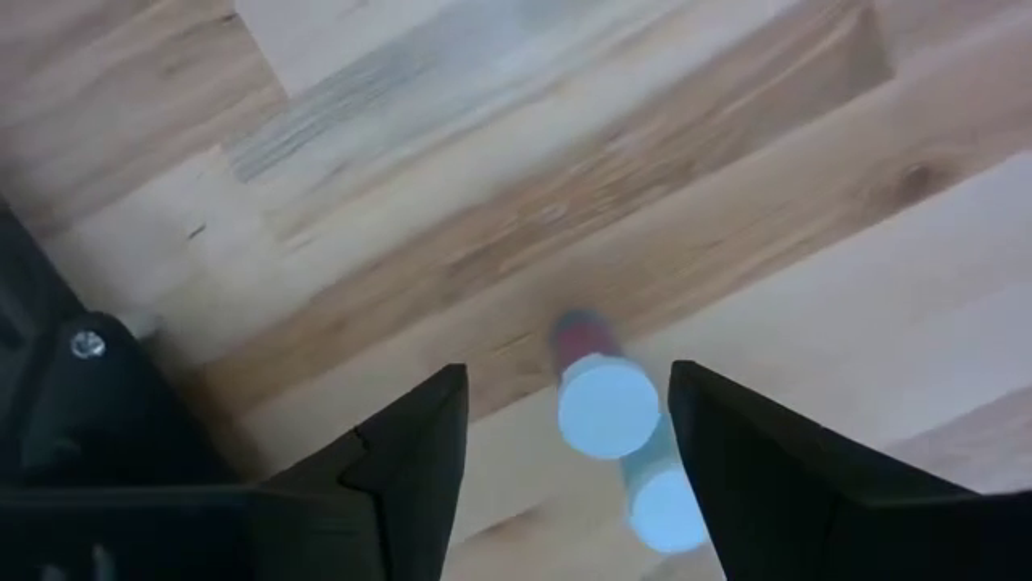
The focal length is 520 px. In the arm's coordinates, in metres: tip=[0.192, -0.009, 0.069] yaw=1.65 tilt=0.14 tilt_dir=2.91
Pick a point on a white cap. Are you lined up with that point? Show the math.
White cap: pixel (607, 392)
Where the gripper would land: (539, 299)
Error right in the image ~ 0.012 m
Error up in the image ~ -0.011 m
Image right, in the arm's axes = (cos(yaw), sin(yaw)) = (cos(1.65), sin(1.65)) = (-0.079, 0.997)
Image up, in the arm's axes = (-sin(yaw), cos(yaw)) = (-0.997, -0.079)
Move = error right * image right + error up * image up = 0.012 * (-0.079, 0.997) + (-0.011) * (-0.997, -0.079) = (0.010, 0.013) m
Goal = tip + move = (0.192, -0.009) + (0.010, 0.013) = (0.202, 0.004) m
Length of the move = sqrt(0.010**2 + 0.013**2) = 0.016 m
Lined up (within 0.02 m)? 0.016 < 0.02, so yes
